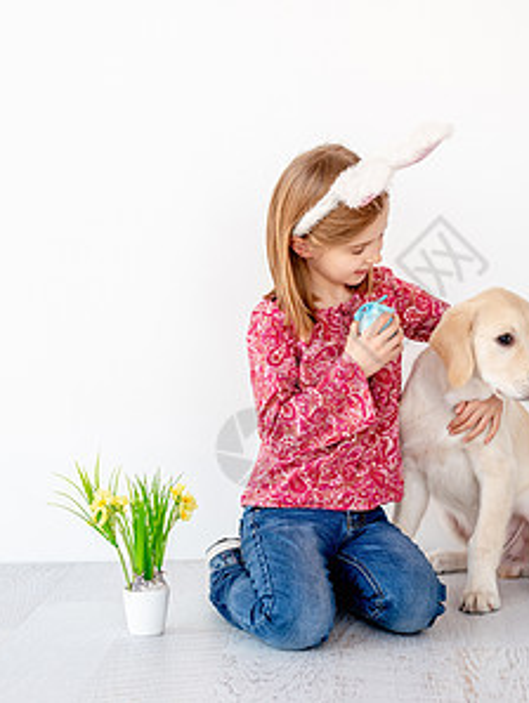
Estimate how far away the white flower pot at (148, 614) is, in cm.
180.6
